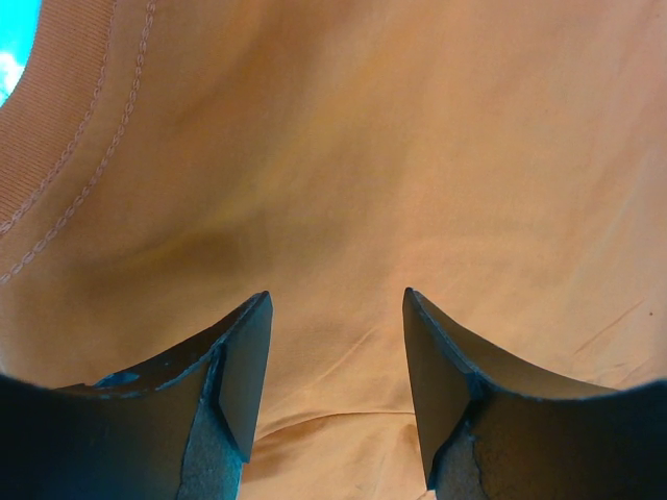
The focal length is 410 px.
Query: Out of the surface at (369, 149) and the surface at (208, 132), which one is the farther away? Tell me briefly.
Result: Probably the surface at (369, 149).
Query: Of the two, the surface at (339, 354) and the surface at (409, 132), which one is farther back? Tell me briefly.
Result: the surface at (339, 354)
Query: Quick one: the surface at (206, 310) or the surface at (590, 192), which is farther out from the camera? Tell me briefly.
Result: The surface at (590, 192) sits farther back.
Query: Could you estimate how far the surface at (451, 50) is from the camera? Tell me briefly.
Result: It's 167 mm away.
